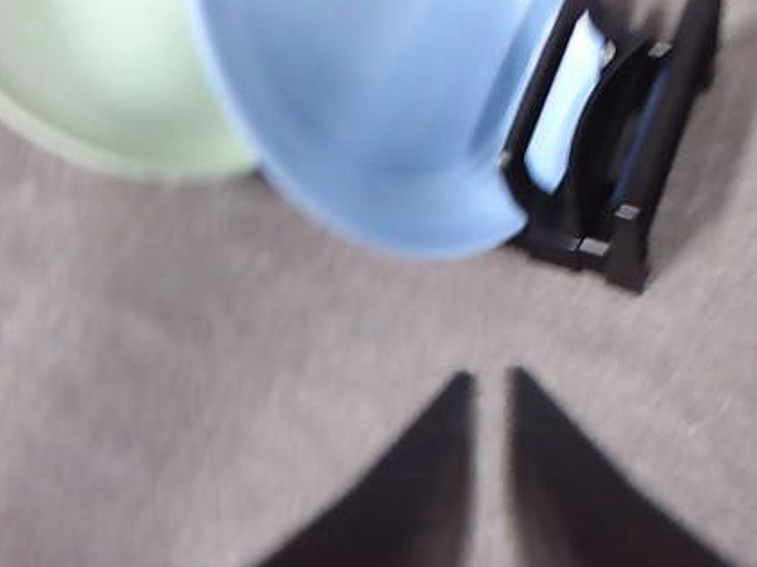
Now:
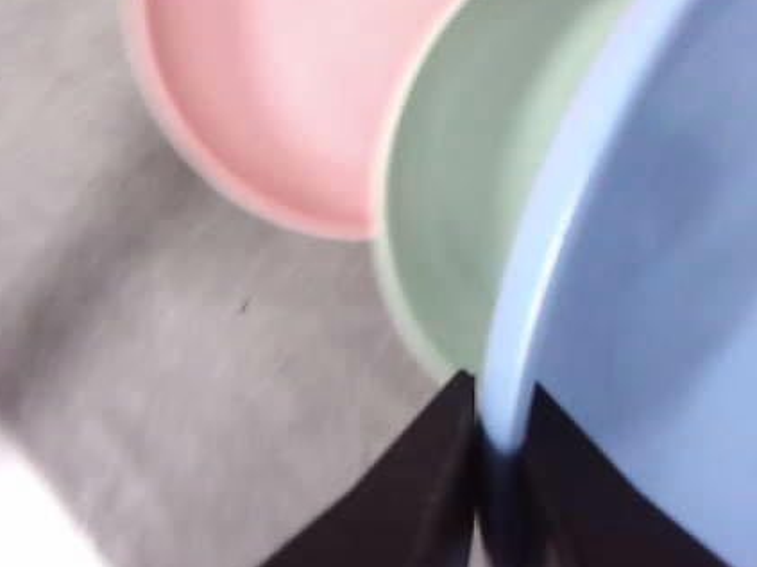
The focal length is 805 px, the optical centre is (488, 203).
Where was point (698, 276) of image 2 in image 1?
out of view
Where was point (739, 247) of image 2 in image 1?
out of view
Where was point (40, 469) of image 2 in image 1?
out of view
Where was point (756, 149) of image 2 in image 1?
out of view
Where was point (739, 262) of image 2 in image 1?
out of view
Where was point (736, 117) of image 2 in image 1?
out of view
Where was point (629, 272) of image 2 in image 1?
out of view
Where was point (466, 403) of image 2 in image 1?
on the gripper
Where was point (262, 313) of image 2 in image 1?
out of view
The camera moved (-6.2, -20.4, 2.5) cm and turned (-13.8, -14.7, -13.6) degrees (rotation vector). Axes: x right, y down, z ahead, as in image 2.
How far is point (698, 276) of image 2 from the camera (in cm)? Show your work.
Same point in image 1: out of view, so can't triangulate
Depth by eye ≈ 16.9 cm
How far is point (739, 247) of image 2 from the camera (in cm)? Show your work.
Same point in image 1: out of view, so can't triangulate
Depth by eye ≈ 17.3 cm
